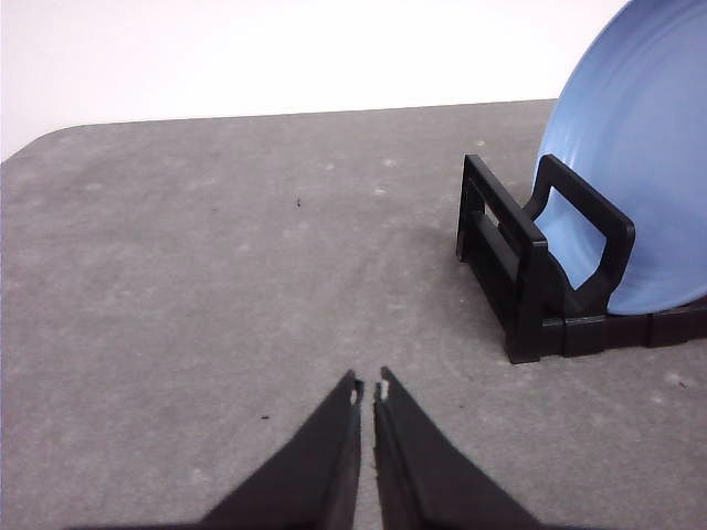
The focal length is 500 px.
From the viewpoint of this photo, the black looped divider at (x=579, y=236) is 32.9 centimeters away.
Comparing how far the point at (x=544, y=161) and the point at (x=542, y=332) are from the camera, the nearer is the point at (x=542, y=332).
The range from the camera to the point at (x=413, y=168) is 52.6 centimeters.
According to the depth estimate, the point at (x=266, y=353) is 29.9 centimeters from the camera.
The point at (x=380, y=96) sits 69.9 centimeters from the camera.
